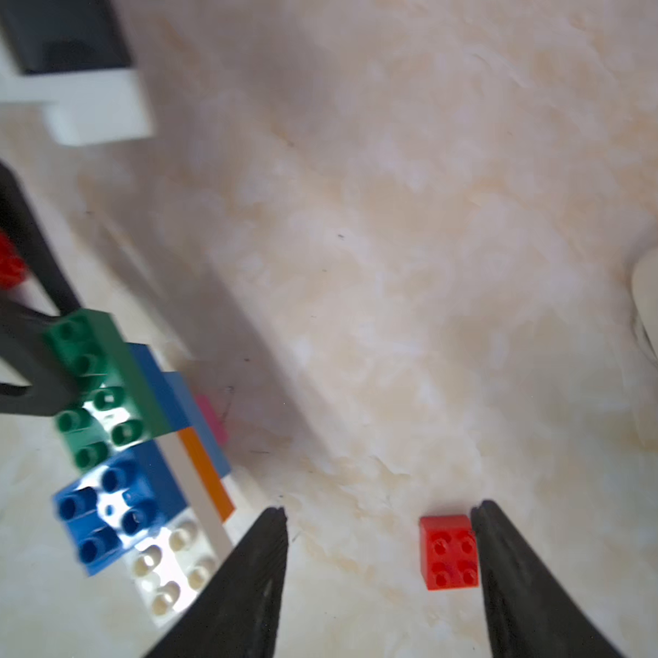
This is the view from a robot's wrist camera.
the small red lego brick located at <446, 533> or the blue brick located at <128, 497> closer to end-of-arm tool:
blue brick
lateral move to align with the green brick located at <117, 417> (cm; count right as positive):
-11.5
measured depth of the green brick located at <117, 417> (cm):
15.9
